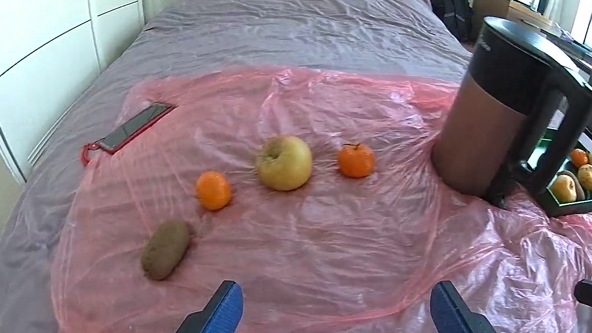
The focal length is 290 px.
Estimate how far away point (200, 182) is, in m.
0.301
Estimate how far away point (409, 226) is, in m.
0.313
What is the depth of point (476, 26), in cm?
155.1
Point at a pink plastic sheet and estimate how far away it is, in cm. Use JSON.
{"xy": [332, 248], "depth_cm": 28.4}
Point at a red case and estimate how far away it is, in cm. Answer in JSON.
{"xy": [133, 127], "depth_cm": 42.3}
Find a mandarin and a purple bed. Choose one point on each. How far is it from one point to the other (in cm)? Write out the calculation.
Mandarin: at (356, 160), depth ~ 35.2 cm
Purple bed: at (295, 21), depth ~ 93.3 cm
Gap in the image plane ~ 69.3 cm
Depth gap = 93.3 - 35.2 = 58.1 cm
Straight-line distance = sqrt(gap in the image plane**2 + depth gap**2) = sqrt(69.3**2 + 58.1**2) = 90.4 cm
